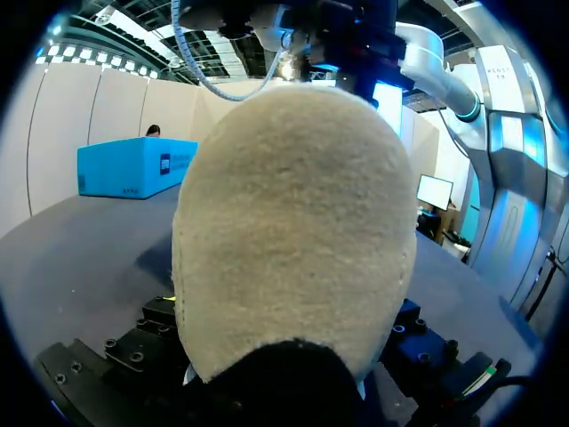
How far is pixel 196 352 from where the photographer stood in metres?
0.05

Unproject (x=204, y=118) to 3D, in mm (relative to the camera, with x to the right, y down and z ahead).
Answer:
(-1131, -1429, 2282)

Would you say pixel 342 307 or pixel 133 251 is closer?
pixel 342 307

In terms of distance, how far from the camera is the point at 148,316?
2.23 inches

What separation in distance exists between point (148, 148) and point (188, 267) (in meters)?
0.42

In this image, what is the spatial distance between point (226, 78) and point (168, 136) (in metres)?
3.66

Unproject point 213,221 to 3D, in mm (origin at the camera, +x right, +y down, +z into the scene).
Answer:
(-18, 1, 46)

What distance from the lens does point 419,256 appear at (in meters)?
0.24

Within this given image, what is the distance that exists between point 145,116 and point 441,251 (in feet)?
9.40

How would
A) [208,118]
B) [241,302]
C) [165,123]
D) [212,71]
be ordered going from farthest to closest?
[212,71], [208,118], [165,123], [241,302]

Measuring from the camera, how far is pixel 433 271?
19.8cm

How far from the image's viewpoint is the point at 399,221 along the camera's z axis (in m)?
0.05

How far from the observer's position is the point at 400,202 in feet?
0.15

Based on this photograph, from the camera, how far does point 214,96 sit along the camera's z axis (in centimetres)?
219.3

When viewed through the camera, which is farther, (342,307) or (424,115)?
(424,115)

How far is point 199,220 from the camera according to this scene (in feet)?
0.16

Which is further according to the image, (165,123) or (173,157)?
(165,123)

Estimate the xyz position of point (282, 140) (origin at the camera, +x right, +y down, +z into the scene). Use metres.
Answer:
(0.000, -0.019, 0.043)

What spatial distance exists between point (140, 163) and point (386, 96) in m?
2.02

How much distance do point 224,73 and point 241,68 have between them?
0.75 metres

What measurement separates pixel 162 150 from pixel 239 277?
0.49 m

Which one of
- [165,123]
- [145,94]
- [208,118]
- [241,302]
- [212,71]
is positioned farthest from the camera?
[212,71]

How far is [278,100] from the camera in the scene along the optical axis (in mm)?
43
